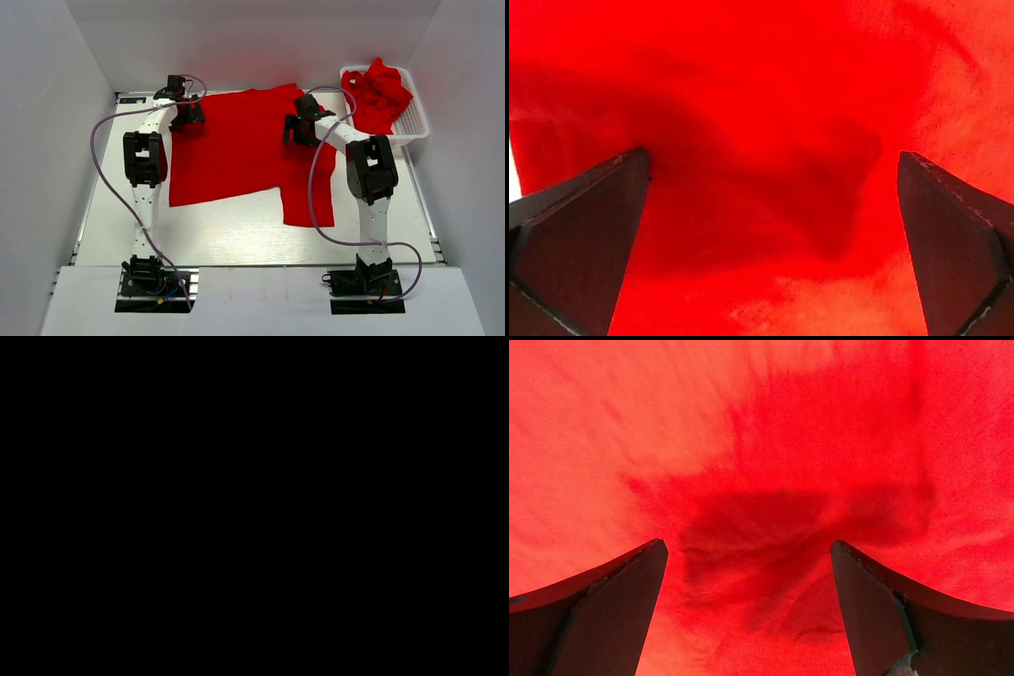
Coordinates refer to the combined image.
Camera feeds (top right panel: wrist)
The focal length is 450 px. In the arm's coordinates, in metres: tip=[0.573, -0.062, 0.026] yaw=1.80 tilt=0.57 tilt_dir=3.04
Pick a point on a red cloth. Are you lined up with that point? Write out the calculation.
Red cloth: pixel (807, 4)
Spot straight below the gripper: (767, 153)
Error right in the image ≈ 0.014 m
Error up in the image ≈ 0.050 m
Image right, in the arm's axes = (cos(yaw), sin(yaw)) = (cos(1.80), sin(1.80)) = (-0.227, 0.974)
Image up, in the arm's axes = (-sin(yaw), cos(yaw)) = (-0.974, -0.227)
Move = error right × image right + error up × image up = 0.014 × (-0.227, 0.974) + 0.050 × (-0.974, -0.227) = (-0.052, 0.002) m
New position = tip + move = (0.573, -0.062) + (-0.052, 0.002) = (0.521, -0.060) m
Distance to move = √((-0.052)² + 0.002²) = 0.052 m
Lined up (within 0.02 m)? 0.052 ≥ 0.02, so no
